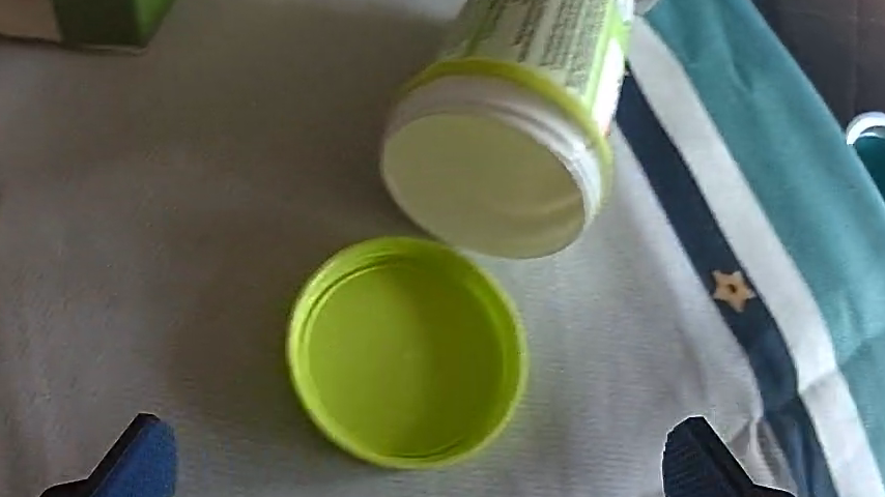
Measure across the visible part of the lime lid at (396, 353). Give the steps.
Physical size: about 5.9 cm
Edges: (286, 353), (527, 353)
Size in the image = 527 - 286 = 241 px
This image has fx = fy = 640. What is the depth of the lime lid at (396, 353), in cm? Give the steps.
Distance from the camera = focal length * physical size / size in the image = 640 * 5.9 / 241 = 15.7 cm
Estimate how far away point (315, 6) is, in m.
0.197
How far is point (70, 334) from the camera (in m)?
0.136
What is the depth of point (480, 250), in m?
0.166
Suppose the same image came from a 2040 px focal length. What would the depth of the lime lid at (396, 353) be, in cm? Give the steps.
Distance from the camera = focal length * physical size / size in the image = 2040 * 5.9 / 241 = 49.9 cm
